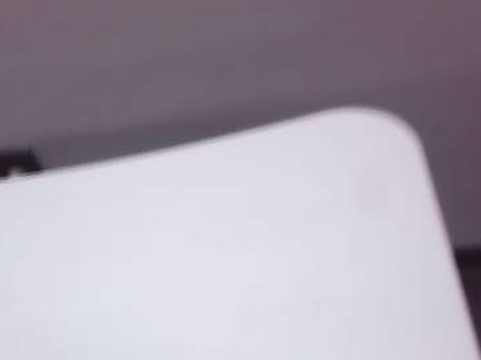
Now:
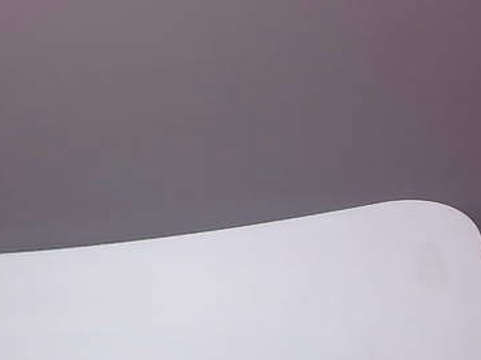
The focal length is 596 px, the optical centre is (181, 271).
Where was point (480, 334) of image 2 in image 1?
[418, 264]
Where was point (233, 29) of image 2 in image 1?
out of view
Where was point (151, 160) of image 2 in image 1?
[63, 49]
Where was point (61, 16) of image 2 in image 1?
out of view
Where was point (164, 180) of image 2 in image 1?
[81, 70]
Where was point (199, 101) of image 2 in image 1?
out of view
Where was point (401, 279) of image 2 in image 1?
[340, 205]
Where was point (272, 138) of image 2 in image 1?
[195, 17]
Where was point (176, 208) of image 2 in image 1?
[98, 99]
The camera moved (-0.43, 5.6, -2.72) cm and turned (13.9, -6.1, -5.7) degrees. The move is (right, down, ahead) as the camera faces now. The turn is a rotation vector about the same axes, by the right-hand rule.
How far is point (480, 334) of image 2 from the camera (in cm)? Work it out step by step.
Match in image 1: (418, 264)
Lens distortion: small
With the camera's turn undone = (418, 264) rotated by (-13.9, 6.1, 5.7) degrees = (497, 444)
Disparity in y = 444 - 334 = 110 px
Pixels from centre = 444 - 271 = 173 px
Depth = (focal length * move down - pixels from centre * move ahead) / disparity = (596 * 5.6 - 173 * (-2.72)) / 110 = (3337.6 - (-470.56)) / 110 = 3808.16 / 110 = 34.6 cm
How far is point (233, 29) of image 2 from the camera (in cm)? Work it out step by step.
Match in image 1: out of view, so can't triangulate
Depth ≈ 67.0 cm
